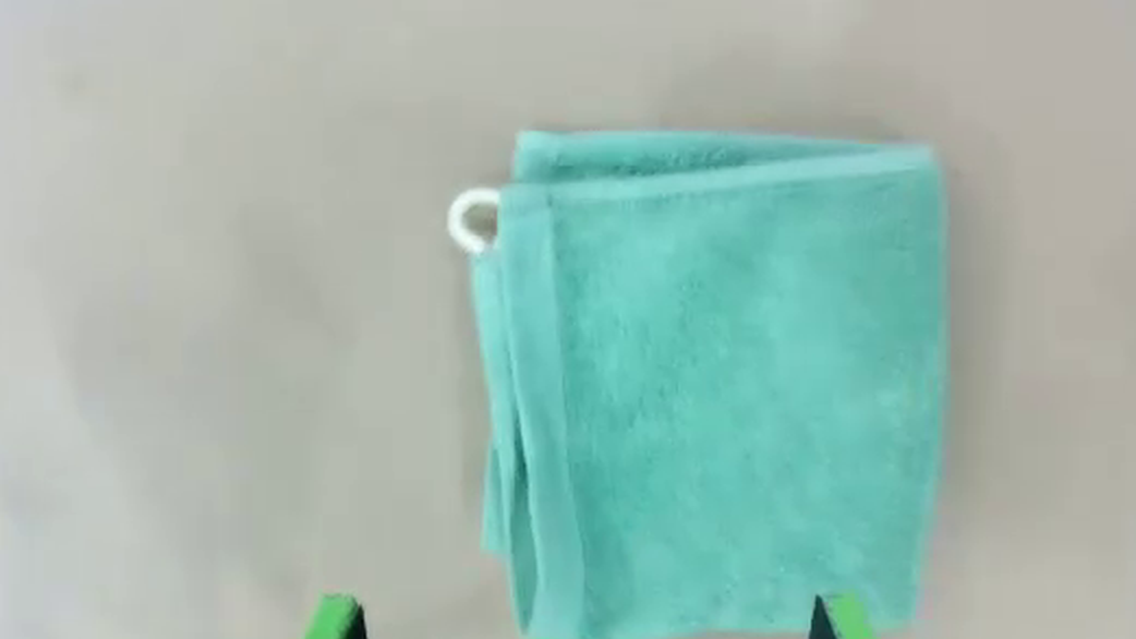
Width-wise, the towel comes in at 18.4 centimeters.
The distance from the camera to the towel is 30.2 centimeters.
